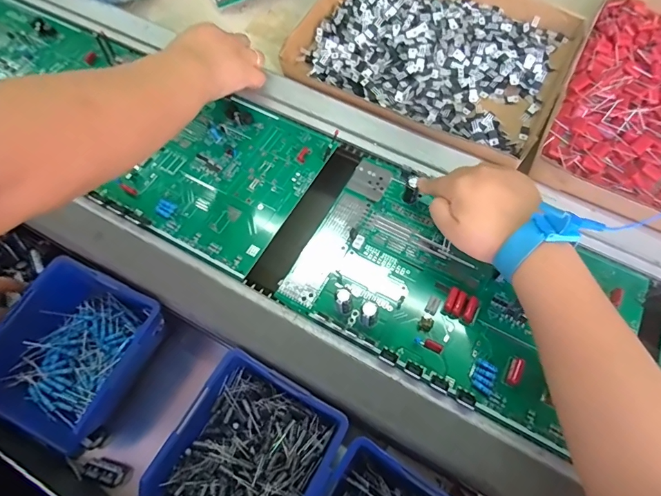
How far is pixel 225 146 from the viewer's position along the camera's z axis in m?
0.473

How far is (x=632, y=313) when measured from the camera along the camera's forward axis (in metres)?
0.362

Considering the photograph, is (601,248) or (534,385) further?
(601,248)

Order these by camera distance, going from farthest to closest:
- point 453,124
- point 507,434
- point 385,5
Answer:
point 385,5
point 453,124
point 507,434

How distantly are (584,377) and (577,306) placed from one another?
1.96 inches

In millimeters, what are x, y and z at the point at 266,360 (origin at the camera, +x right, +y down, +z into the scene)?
(-53, 95, 362)

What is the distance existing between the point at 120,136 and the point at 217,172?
187 mm

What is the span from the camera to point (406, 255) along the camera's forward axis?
400mm

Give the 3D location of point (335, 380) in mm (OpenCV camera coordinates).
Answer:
(5, 111, 352)

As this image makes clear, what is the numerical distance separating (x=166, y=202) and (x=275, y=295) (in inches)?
6.23

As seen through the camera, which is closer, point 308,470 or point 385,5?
point 308,470

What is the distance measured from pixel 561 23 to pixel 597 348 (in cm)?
42.6

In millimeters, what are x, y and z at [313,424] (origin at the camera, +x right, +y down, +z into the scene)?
(-12, 145, 350)

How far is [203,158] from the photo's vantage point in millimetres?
467

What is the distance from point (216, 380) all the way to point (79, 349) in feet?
0.510

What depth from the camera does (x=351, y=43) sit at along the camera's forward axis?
1.635 feet

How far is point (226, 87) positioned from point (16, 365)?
322mm

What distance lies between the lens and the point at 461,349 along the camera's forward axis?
0.361 m

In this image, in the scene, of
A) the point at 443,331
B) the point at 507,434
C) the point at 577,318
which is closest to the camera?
the point at 577,318

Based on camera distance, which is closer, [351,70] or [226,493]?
[226,493]

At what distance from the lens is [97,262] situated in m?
0.409

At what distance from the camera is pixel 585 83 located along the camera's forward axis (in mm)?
444

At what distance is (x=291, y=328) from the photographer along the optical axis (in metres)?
0.368
